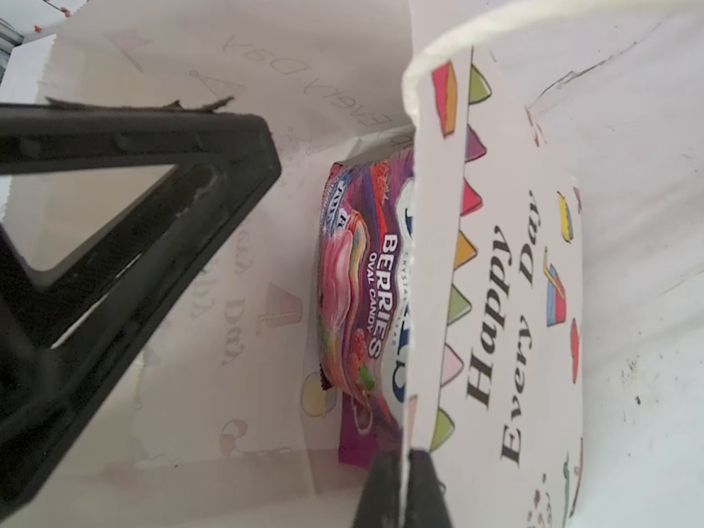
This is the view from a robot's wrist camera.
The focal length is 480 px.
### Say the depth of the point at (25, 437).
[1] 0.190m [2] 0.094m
2

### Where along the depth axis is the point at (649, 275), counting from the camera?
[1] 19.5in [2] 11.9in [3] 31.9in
2

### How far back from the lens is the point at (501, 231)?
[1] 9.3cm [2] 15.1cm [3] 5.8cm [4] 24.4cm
2

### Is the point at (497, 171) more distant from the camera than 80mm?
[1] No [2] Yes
2

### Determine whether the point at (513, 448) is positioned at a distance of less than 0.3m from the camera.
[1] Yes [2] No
1

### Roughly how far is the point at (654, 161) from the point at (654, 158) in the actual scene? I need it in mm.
2mm.

